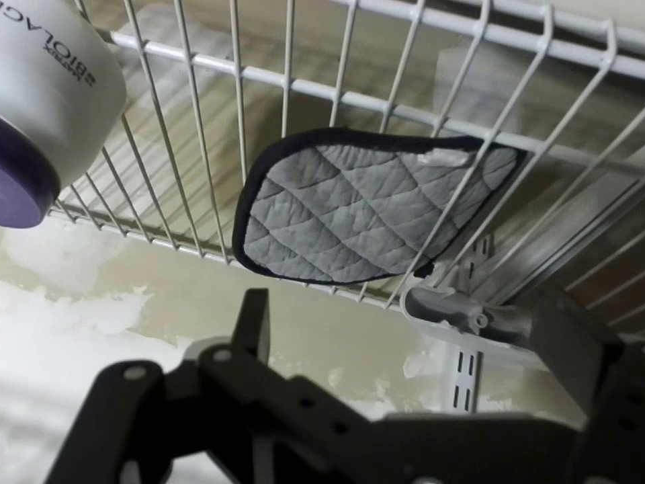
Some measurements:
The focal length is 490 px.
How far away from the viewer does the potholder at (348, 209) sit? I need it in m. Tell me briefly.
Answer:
Close to 0.278m.
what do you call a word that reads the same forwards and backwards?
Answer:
it's called a palindrome, like 'level'.
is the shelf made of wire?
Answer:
yes, it is
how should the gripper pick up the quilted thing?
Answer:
pinch it gently by an edge and ease it away so it doesn't snag on the wires.
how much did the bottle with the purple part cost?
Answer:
can't tell from the photo
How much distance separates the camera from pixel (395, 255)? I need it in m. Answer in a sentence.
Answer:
It's about 0.325m away.
